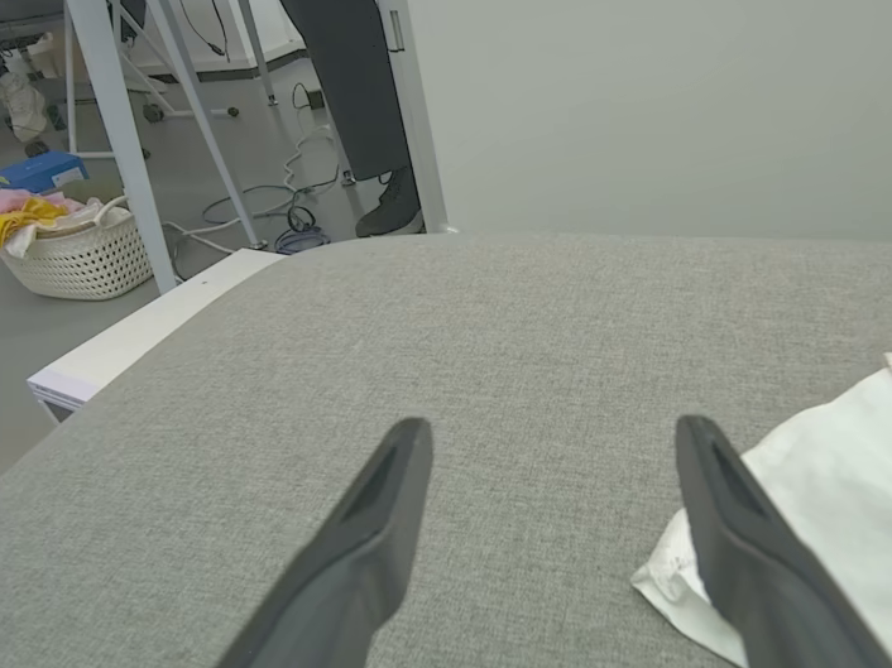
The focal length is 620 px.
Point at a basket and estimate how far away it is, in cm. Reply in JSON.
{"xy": [81, 267], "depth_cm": 111.0}
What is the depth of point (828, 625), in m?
0.067
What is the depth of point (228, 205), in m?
1.520
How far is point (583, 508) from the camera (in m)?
0.205
